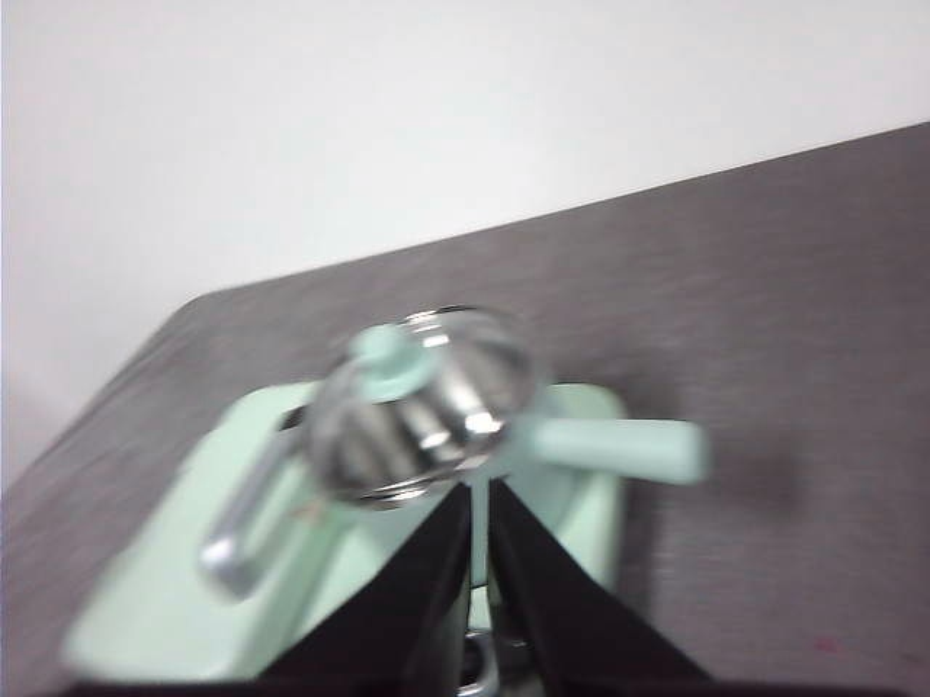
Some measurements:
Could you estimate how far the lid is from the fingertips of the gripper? 252 mm
